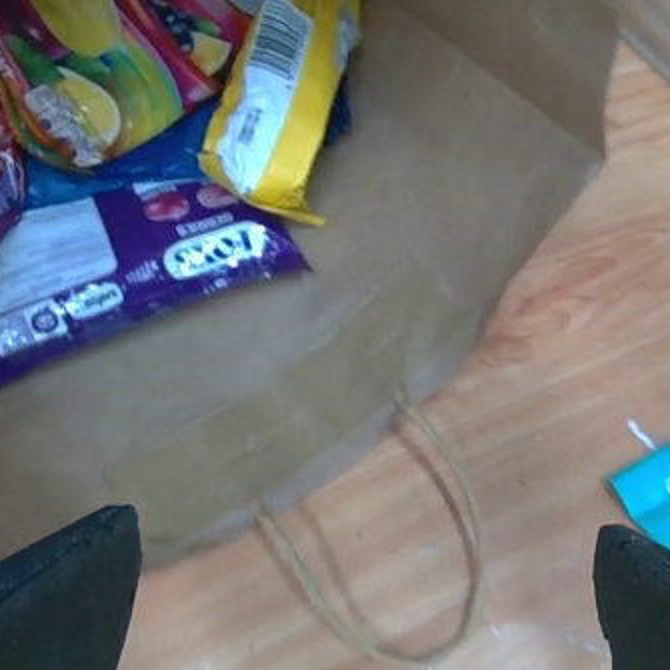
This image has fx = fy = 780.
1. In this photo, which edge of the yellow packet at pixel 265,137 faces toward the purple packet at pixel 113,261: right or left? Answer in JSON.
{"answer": "left"}
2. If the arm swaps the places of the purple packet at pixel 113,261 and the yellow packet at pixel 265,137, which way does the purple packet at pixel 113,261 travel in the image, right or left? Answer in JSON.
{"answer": "right"}
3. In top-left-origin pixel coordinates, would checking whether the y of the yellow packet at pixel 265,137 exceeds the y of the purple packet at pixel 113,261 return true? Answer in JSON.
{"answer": "no"}
